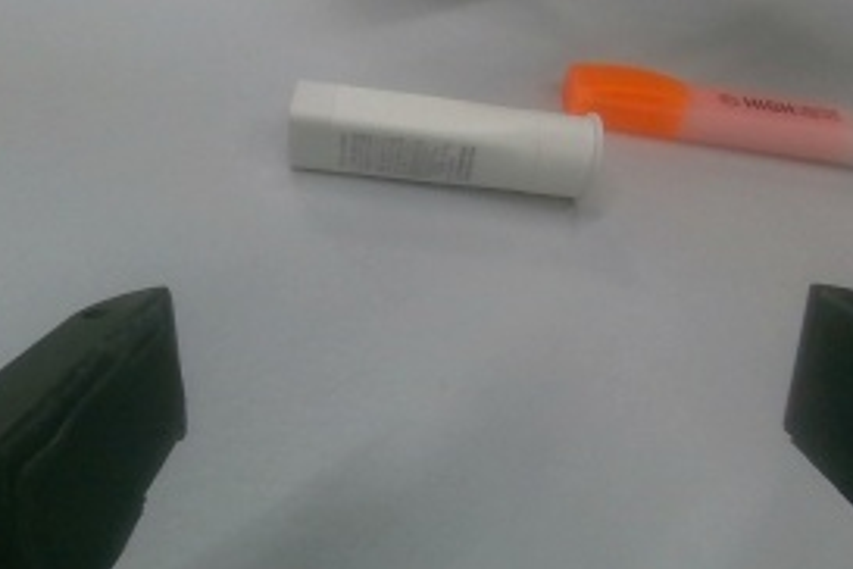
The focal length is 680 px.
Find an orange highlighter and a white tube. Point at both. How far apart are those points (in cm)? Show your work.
Orange highlighter: pixel (645, 104), depth ≈ 23.5 cm
White tube: pixel (367, 132), depth ≈ 19.0 cm
Difference in the image plane ≈ 9.5 cm
Depth difference = 23.5 - 19.0 = 4.5 cm
Straight-line distance = √(difference in the image plane² + depth difference²) = √(9.5² + 4.5²) = 10.5 cm
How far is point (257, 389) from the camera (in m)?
0.150
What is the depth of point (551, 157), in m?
0.194
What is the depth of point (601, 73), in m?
0.239
